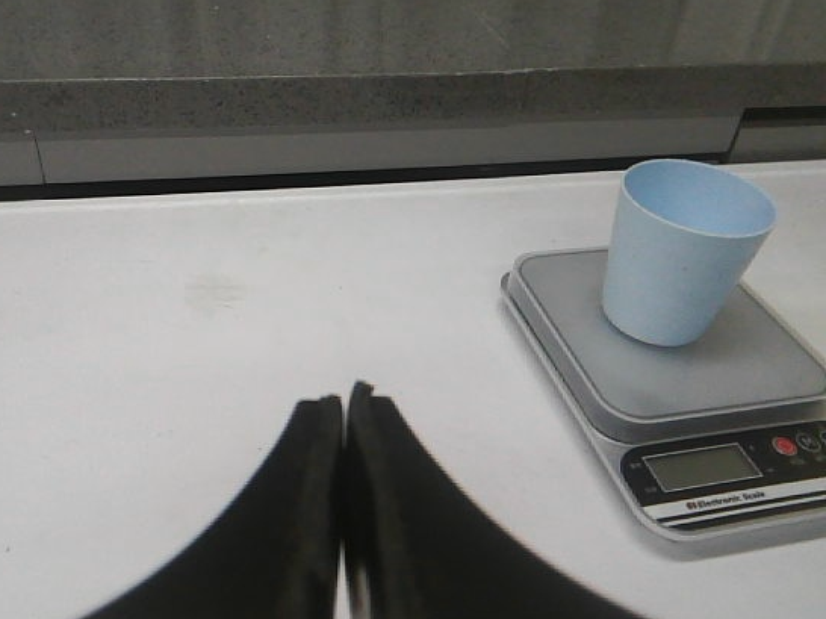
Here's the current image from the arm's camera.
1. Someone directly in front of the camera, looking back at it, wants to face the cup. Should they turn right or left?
Left.
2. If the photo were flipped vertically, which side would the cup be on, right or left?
Right.
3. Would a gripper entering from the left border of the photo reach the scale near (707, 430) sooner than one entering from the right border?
No.
